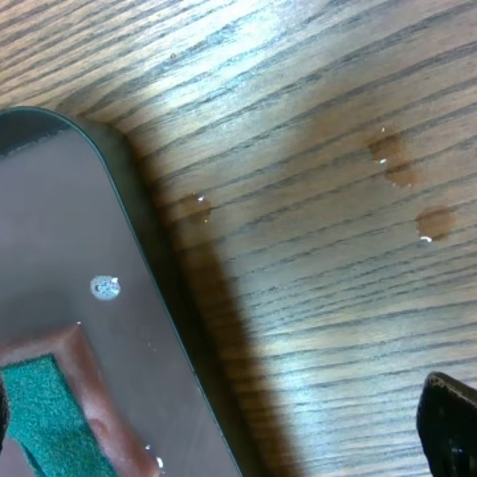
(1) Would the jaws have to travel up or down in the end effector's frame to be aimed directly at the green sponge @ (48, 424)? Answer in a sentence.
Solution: For pointing at the green sponge @ (48, 424), the required vertical shift in the gripper frame is down.
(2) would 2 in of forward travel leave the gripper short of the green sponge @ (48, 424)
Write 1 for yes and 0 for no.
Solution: 1
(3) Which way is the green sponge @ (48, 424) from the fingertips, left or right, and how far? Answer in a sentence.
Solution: The side offset from the fingertips to the green sponge @ (48, 424) works out to 7.6 cm left.
